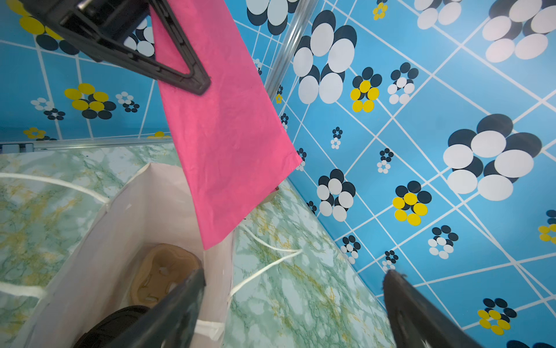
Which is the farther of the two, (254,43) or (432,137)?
(254,43)

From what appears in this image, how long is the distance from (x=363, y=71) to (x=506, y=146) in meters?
0.378

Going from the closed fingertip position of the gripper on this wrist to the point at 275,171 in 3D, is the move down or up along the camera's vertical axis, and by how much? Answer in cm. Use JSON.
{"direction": "up", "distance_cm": 4.8}

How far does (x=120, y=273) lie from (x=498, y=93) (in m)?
0.788

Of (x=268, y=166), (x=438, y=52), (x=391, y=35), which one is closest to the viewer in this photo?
(x=268, y=166)

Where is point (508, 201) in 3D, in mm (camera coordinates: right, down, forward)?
(470, 68, 423)

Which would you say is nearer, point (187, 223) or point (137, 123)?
point (187, 223)

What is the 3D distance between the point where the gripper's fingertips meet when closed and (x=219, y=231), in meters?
0.106

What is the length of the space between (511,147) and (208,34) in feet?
1.953

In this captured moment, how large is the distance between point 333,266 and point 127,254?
0.526m

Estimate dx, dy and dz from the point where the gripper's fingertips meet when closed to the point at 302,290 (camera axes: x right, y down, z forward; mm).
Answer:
(24, 252, 422)

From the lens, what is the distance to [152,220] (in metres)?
0.320

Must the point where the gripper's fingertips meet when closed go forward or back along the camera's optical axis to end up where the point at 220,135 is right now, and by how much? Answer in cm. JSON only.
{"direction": "forward", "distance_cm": 8.0}

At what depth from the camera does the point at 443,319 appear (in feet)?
0.213

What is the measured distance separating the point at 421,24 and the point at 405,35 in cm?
3.6

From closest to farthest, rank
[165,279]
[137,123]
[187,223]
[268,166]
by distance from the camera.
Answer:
[268,166] < [187,223] < [165,279] < [137,123]

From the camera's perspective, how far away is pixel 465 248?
482 millimetres

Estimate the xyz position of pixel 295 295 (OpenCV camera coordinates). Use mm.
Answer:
(5, 304, 498)

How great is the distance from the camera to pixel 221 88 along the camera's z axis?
0.567 ft

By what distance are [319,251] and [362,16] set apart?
683 mm

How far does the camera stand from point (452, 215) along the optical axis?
491 millimetres

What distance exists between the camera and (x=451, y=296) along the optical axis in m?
0.513

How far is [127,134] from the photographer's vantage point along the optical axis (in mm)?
600

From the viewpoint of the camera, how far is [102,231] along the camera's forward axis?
0.669 feet

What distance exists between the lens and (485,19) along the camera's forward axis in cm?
41.6

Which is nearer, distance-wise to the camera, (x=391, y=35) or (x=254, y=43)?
(x=391, y=35)

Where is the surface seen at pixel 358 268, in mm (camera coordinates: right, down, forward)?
(226, 324, 675)
